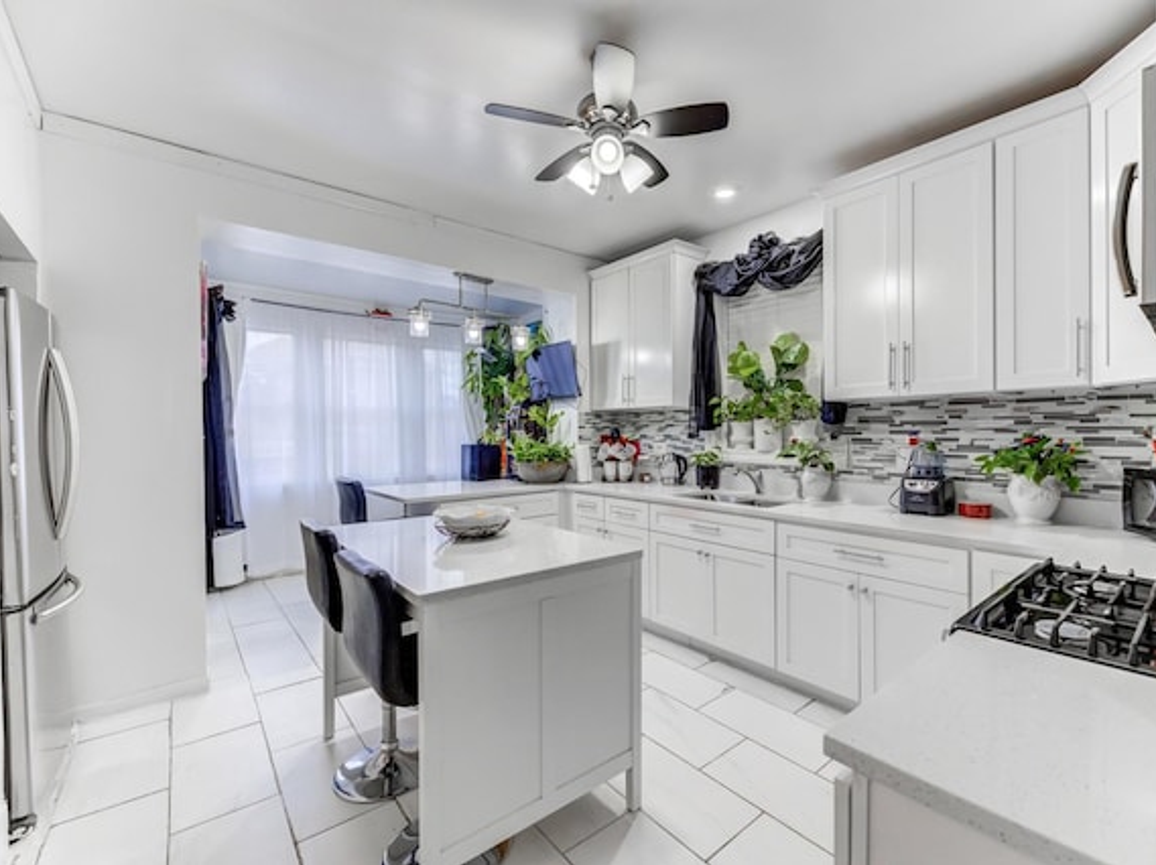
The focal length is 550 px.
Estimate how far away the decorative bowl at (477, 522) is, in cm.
209.8
